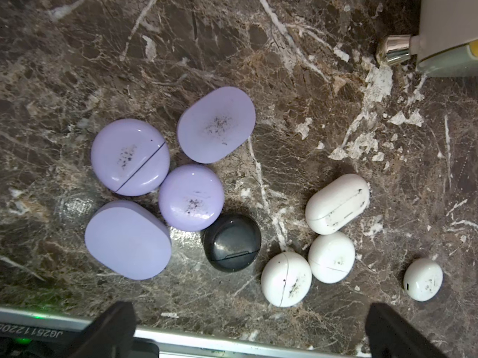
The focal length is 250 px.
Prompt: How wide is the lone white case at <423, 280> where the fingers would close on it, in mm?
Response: I'd estimate 47 mm.

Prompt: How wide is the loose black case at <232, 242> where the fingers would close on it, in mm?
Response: I'd estimate 48 mm.

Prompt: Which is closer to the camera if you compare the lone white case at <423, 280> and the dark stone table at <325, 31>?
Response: Pretty sure it's the dark stone table.

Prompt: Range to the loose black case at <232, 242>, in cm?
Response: About 20.0 cm from the camera.

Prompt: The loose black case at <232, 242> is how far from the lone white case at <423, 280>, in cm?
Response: Estimated: 24.2 cm.

